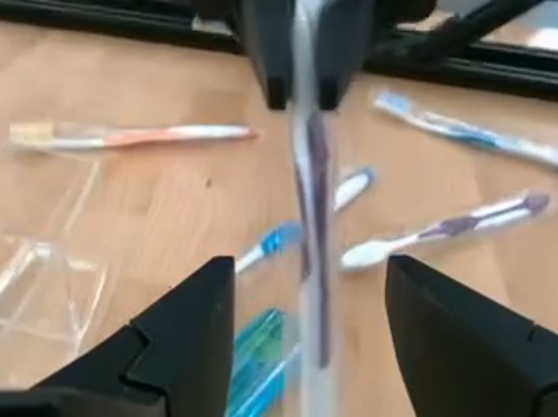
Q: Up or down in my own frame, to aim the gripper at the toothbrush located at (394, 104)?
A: down
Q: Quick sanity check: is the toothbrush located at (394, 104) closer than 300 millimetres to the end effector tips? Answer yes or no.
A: no
